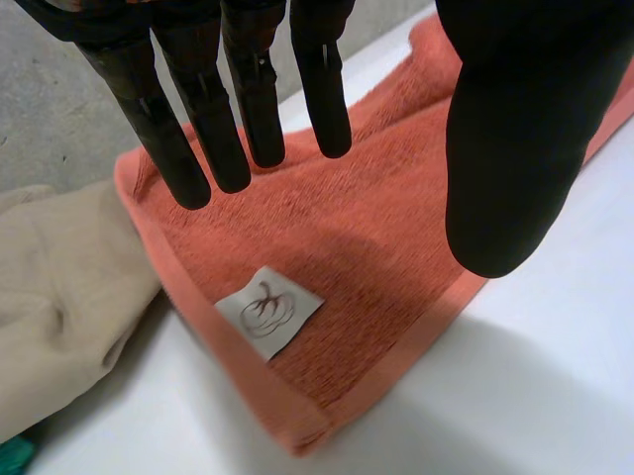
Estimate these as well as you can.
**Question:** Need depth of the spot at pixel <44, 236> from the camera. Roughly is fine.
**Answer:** 0.24 metres

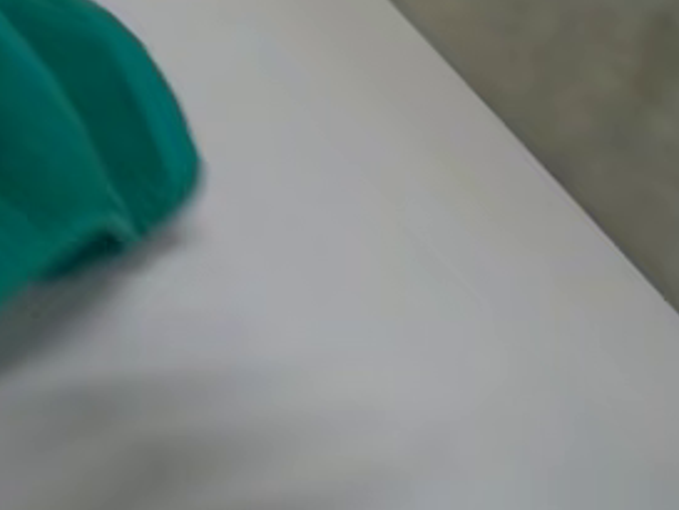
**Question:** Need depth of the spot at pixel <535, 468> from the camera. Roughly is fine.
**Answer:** 0.40 metres

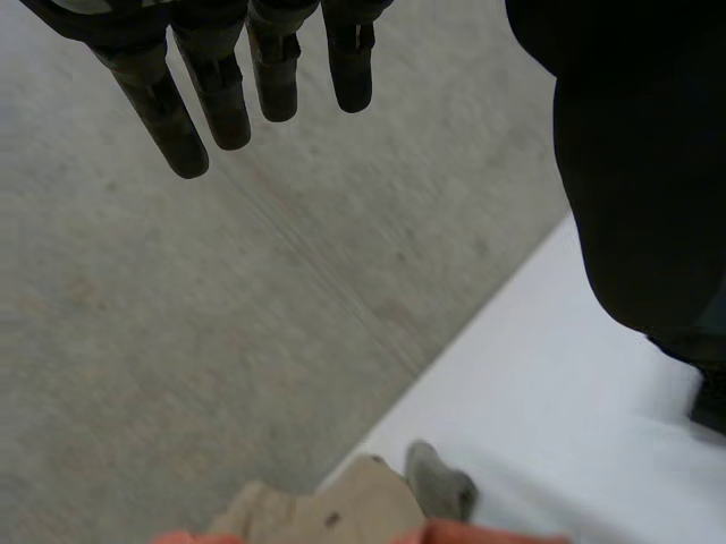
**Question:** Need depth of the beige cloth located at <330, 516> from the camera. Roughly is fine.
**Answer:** 0.42 metres

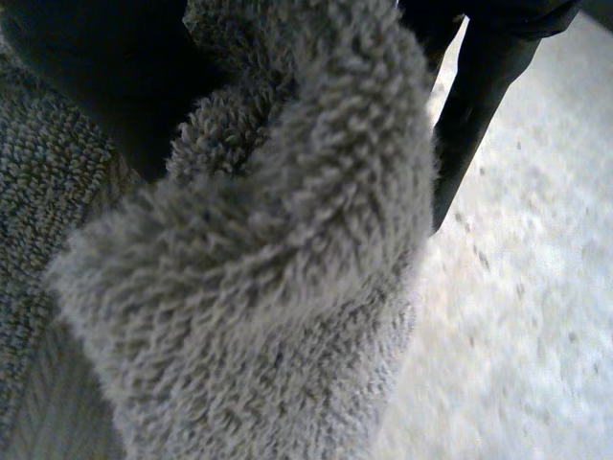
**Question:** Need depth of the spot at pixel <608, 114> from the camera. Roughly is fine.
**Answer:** 0.89 metres

